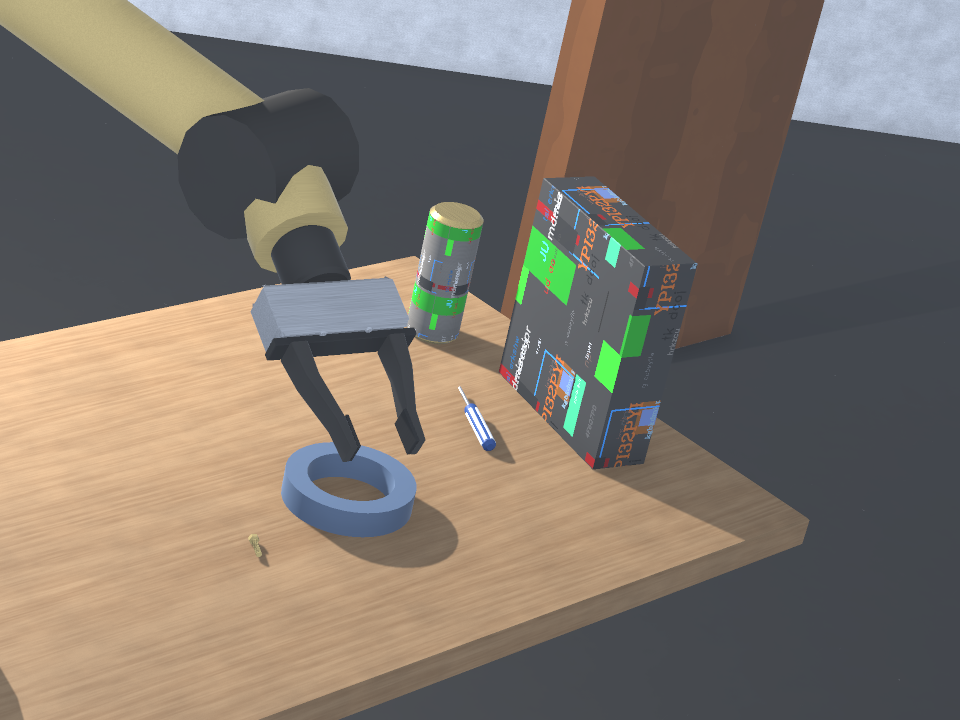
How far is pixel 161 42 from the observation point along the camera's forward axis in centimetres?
154.4

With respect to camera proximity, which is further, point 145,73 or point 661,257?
point 661,257

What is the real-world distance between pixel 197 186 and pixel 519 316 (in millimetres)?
673

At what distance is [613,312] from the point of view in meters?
2.037

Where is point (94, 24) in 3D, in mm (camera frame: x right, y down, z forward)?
(-260, -226, 1536)

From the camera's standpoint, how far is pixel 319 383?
1456 millimetres

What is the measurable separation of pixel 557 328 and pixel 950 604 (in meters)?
1.680

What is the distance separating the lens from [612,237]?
203.2 cm

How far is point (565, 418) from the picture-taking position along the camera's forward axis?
211.8cm

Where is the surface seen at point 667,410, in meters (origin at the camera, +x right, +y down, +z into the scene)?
(0.329, 0.089, 3.994)

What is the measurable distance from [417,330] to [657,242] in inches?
12.02

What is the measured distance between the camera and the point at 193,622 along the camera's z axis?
1.751m

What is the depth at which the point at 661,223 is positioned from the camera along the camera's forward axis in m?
3.991

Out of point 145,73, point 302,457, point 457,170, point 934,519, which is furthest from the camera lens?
point 457,170

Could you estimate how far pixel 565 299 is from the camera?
6.902 ft

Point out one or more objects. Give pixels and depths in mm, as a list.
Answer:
- box (596, 320): 2062 mm
- screwdriver (478, 424): 2092 mm

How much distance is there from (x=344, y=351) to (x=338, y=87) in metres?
3.600

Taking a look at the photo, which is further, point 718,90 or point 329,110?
point 718,90
